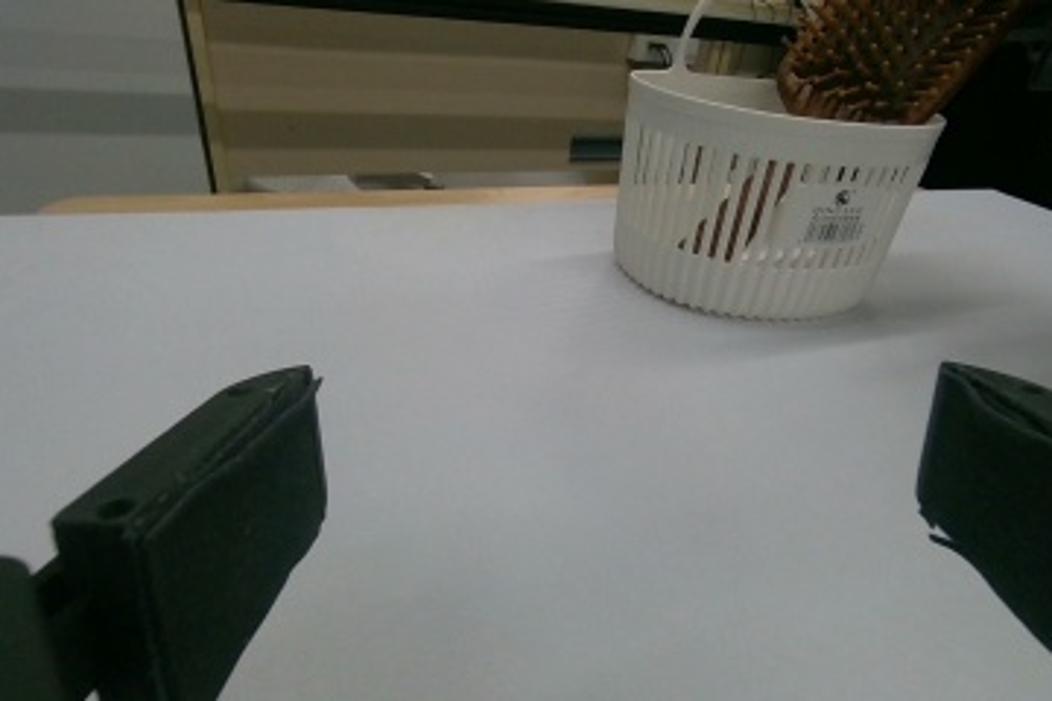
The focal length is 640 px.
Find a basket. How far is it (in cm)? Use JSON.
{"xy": [764, 194], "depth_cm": 28.4}
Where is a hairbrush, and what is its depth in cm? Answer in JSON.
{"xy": [881, 59], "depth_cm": 30.5}
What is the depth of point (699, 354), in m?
0.29
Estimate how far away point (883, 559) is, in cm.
19.4
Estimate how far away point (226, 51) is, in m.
1.18
